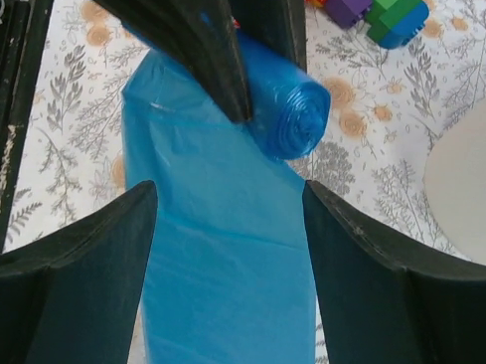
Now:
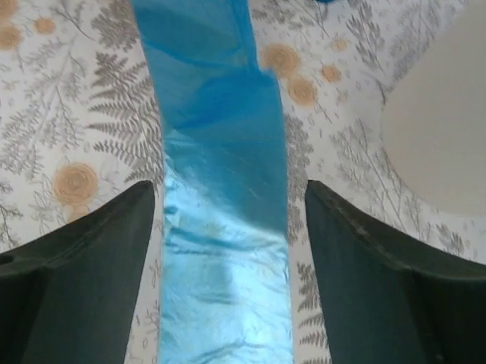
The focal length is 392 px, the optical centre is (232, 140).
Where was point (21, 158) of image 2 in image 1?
[90, 139]
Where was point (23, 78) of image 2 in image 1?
[105, 71]
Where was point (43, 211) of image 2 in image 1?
[99, 188]
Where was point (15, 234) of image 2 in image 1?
[72, 204]
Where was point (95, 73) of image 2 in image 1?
hidden
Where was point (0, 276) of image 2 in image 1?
on the gripper
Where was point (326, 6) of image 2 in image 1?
[387, 51]
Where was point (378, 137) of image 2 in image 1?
[420, 180]
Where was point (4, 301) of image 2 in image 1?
on the gripper
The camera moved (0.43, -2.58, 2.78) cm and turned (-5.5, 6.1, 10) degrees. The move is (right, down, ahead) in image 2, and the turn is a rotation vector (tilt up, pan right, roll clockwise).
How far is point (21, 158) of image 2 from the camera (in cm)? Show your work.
Match in image 1: (90, 139)
Lens distortion: small
Without the rotation = (90, 139) rotated by (5.5, -6.1, -10) degrees = (39, 130)
Shift in y = 130 − 158 = -28 px
Pixels from centre = 130 − 140 = -10 px
Depth = (focal length × move down − pixels from centre × move ahead) ÷ shift = (392 × (-2.58) − (-10) × 2.78) ÷ (-28) = (-1011.36 − (-27.8)) ÷ (-28) = -983.56 ÷ (-28) = 35.1 cm
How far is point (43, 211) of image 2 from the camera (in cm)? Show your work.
Match in image 1: (99, 188)
Lens distortion: small
Without the rotation = (99, 188) rotated by (5.5, -6.1, -10) degrees = (60, 178)
Shift in y = 178 − 211 = -33 px
Pixels from centre = 178 − 140 = 38 px
Depth = (focal length × move down − pixels from centre × move ahead) ÷ shift = (392 × (-2.58) − 38 × 2.78) ÷ (-33) = (-1011.36 − 105.64) ÷ (-33) = -1117 ÷ (-33) = 33.8 cm
